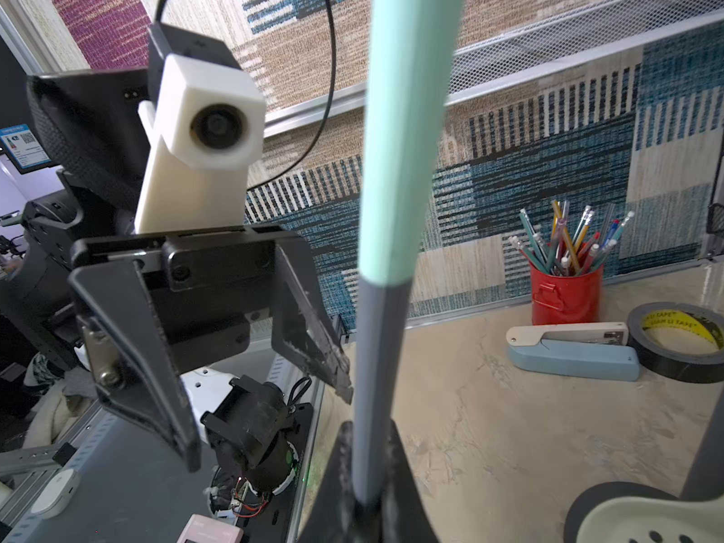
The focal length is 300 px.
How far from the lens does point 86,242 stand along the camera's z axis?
5.44 inches

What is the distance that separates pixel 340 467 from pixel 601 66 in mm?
605

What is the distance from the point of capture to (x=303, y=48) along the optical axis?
456 millimetres

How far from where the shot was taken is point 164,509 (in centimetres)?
44.6

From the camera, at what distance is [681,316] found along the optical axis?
1.350 ft

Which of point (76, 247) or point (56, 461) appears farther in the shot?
point (56, 461)

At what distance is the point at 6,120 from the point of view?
0.548 m

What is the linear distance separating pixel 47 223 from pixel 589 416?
0.580 m

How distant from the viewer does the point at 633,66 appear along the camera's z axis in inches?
17.24

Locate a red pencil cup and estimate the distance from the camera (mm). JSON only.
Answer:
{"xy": [565, 292], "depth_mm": 418}

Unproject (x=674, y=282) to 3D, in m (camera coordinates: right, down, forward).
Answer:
(0.508, 0.017, 0.490)

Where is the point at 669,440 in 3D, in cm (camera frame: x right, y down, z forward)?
(33.2, 16.9, 32.6)

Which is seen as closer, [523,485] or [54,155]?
[54,155]

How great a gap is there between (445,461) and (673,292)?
44.1 cm

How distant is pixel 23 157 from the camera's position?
585 mm

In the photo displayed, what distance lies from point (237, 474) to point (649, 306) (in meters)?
0.590

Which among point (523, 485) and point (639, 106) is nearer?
point (523, 485)

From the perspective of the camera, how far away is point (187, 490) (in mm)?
457
